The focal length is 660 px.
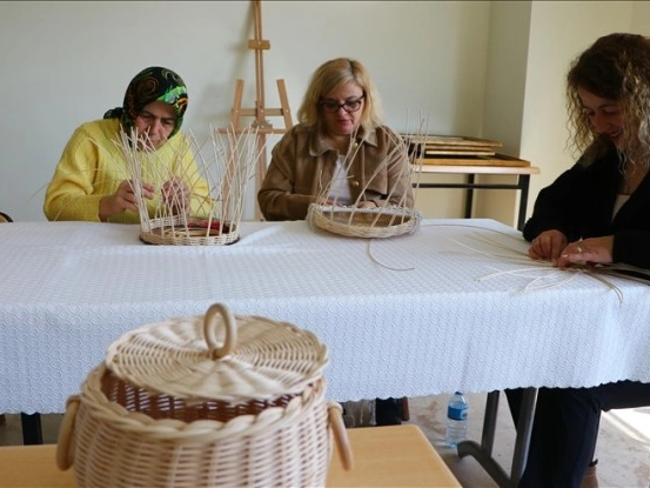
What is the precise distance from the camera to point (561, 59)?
11.7ft

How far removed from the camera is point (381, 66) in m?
3.84

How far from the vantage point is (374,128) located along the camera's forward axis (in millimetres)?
2405

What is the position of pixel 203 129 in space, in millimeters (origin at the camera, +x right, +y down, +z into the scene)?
(-681, -641, 3715)

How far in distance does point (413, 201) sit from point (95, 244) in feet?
3.84

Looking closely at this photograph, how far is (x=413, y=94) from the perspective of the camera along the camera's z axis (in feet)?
12.8

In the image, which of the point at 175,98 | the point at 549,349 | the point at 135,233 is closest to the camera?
the point at 549,349

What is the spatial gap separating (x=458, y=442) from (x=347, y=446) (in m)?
1.59

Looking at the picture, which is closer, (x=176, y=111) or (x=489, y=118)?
(x=176, y=111)

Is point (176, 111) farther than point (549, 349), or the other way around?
point (176, 111)

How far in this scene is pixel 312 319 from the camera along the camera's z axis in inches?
50.3

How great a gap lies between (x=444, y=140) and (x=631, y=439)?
1851mm

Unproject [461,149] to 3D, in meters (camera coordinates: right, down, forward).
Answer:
(0.74, -0.51, 3.57)

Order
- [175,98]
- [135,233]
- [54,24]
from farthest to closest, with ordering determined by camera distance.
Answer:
1. [54,24]
2. [175,98]
3. [135,233]

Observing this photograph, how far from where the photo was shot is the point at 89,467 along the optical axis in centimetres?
69

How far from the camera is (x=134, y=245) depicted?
1.64 metres

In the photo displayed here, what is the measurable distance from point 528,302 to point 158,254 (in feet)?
2.76

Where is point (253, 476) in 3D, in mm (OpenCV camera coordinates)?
(-72, 235, 666)

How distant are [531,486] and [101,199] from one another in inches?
57.2

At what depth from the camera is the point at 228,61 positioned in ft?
12.0

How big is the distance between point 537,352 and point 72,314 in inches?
36.7

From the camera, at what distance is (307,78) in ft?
12.4

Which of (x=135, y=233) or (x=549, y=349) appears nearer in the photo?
(x=549, y=349)
